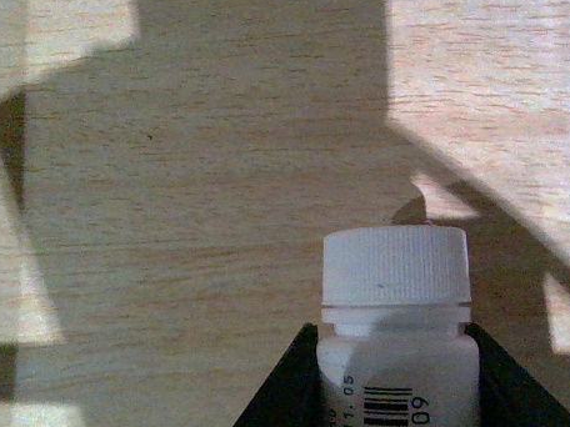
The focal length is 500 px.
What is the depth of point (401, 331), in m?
0.082
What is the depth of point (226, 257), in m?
0.116
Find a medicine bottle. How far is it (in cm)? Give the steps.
Location: (398, 410)
Endpoints: (322, 376), (478, 375)
Apparent size = sqrt((478 - 322)^2 + (376 - 375)^2) = 156 px
Physical size ≈ 2.6 cm
Distance = focal length * physical size / apparent size = 500 * 2.6 / 156 = 8.3 cm
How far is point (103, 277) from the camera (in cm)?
11.8
